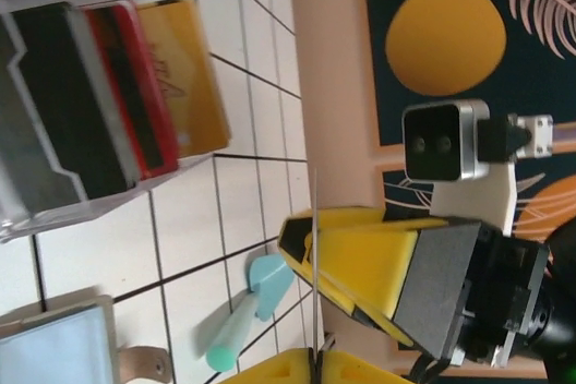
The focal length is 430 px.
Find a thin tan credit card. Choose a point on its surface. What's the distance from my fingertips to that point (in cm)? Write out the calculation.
Where the fingertips would meet: at (316, 372), depth: about 9.4 cm
Thin tan credit card: at (172, 26), depth: about 24.5 cm
Ahead = object depth - fingertip depth = 24.5 - 9.4 = 15.1 cm
Right of the fingertips: about -8.0 cm
Down from the fingertips: about -14.2 cm
Total distance = sqrt(ahead^2 + right^2 + down^2) = sqrt(15.1^2 + (-8.0)^2 + (-14.2)^2) = 22.2 cm
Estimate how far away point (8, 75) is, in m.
0.191
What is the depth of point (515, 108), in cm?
65.6
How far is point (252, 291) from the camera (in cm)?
46.9
